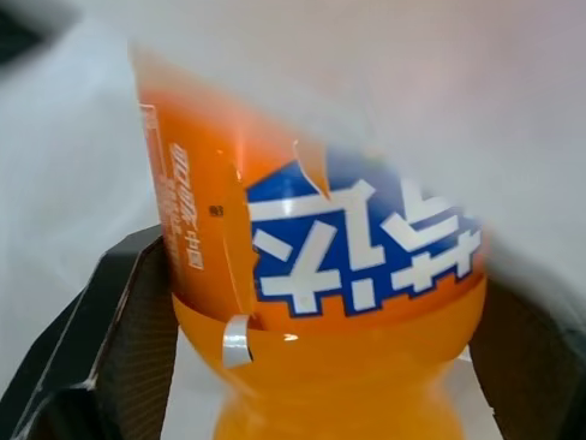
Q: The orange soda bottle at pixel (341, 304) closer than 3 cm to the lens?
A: Nope.
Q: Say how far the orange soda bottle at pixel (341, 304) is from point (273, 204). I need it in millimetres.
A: 17 mm.
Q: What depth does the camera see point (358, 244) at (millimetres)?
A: 67 mm.
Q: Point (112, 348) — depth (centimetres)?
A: 6.4 cm.
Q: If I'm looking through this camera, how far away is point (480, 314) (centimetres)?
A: 8.4 cm.
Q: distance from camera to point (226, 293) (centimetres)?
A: 7.1 cm.
